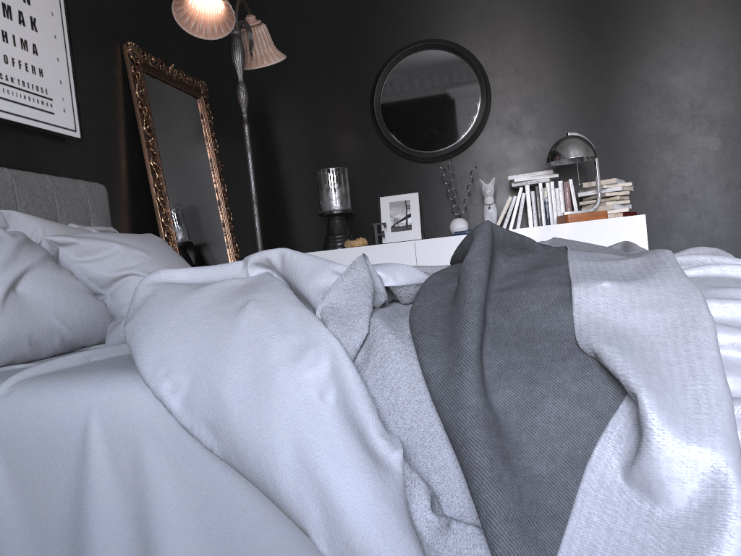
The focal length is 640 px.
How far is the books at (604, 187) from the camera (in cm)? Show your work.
Edges: (582, 187), (632, 185)
Physical span ≈ 34.6 cm
Span in pixels = √((632 − 582)² + (187 − 185)²) = 50 px
Distance = focal length × physical span / span in pixels = 640 × 34.6 / 50 = 442.9 cm
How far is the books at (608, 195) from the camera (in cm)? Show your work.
Edges: (582, 197), (629, 195)
Physical span ≈ 33.1 cm
Span in pixels = √((629 − 582)² + (197 − 195)²) = 47 px
Distance = focal length × physical span / span in pixels = 640 × 33.1 / 47 = 450.7 cm
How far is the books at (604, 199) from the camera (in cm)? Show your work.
Edges: (578, 201), (629, 198)
Physical span ≈ 35.7 cm
Span in pixels = √((629 − 578)² + (201 − 198)²) = 51 px
Distance = focal length × physical span / span in pixels = 640 × 35.7 / 51 = 448.0 cm
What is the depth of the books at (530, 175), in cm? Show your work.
Edges: (507, 179), (556, 173)
Physical span ≈ 35.2 cm
Span in pixels = √((556 − 507)² + (179 − 173)²) = 49 px
Distance = focal length × physical span / span in pixels = 640 × 35.2 / 49 = 459.8 cm
